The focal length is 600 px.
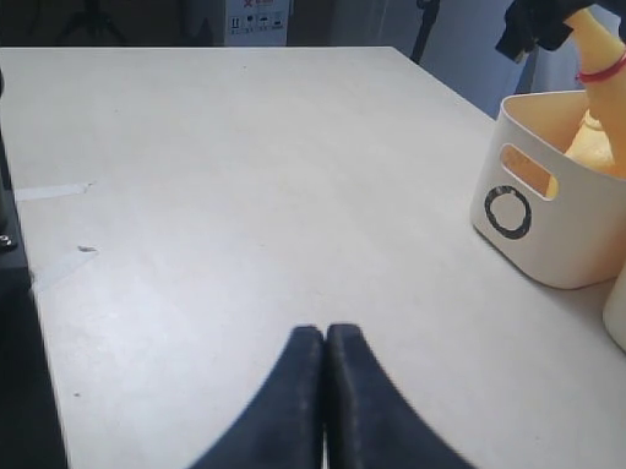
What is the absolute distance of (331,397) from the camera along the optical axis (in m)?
0.097

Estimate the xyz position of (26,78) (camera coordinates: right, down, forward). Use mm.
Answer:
(-377, -205, 800)

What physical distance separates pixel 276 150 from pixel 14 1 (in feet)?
4.393

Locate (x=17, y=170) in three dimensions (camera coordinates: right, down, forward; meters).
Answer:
(-0.306, -0.067, 0.635)

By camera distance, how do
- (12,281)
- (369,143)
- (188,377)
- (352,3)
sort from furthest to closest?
1. (352,3)
2. (369,143)
3. (12,281)
4. (188,377)

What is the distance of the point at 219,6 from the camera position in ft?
5.722

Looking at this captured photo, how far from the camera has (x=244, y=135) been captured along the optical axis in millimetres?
775

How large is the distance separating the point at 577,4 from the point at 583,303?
0.297 metres

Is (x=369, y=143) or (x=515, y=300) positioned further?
(x=369, y=143)

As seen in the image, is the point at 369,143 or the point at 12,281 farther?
the point at 369,143

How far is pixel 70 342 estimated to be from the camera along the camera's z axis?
47.2 centimetres

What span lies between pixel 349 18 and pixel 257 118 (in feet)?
4.539

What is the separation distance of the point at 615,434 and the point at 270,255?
330 millimetres

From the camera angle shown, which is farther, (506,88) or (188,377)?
(506,88)

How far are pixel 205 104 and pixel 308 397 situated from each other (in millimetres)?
778

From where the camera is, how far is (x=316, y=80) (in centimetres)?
96.2

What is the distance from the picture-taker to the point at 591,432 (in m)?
0.482

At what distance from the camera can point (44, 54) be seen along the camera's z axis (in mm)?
866

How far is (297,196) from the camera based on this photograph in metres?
0.682

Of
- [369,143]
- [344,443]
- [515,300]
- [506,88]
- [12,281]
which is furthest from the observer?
[506,88]

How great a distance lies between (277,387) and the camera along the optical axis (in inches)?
3.63

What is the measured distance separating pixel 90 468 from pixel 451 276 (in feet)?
1.215

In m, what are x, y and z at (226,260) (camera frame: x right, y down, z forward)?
(-0.082, 0.024, 0.575)
